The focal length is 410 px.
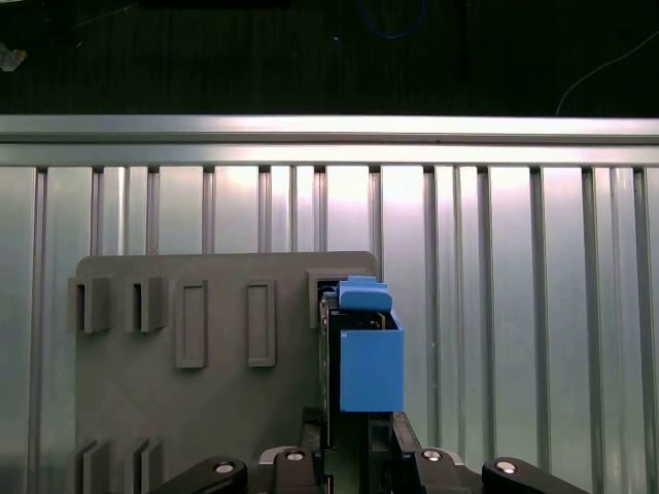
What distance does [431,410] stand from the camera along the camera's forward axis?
0.290 metres

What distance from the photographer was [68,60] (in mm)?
1121

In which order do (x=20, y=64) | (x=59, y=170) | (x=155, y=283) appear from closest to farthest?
(x=155, y=283) < (x=59, y=170) < (x=20, y=64)

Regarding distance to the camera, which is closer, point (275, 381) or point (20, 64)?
point (275, 381)

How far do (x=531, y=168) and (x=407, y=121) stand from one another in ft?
0.328

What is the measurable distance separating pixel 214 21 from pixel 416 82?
1.962 feet

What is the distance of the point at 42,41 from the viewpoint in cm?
112.0

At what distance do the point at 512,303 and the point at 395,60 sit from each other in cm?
104.2

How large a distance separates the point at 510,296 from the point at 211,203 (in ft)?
0.743

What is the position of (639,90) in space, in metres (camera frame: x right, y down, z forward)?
(0.912, -0.477, 1.186)

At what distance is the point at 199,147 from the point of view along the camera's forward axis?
291 millimetres

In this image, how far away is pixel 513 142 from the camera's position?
304 millimetres

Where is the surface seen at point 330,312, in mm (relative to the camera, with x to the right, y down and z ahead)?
(0, 20, 139)

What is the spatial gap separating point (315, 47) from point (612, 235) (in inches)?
41.35

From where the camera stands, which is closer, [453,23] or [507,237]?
[507,237]

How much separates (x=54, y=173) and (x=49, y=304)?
0.303ft

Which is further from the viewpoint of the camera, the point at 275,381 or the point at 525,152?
the point at 525,152

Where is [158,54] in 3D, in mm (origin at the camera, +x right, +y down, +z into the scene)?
(-482, -556, 1132)

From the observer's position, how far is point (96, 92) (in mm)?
1121

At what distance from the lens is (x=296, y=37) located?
1148 millimetres

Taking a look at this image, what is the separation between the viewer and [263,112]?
113.6 cm

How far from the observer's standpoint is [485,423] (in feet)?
0.954

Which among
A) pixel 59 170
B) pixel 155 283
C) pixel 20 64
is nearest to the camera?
pixel 155 283
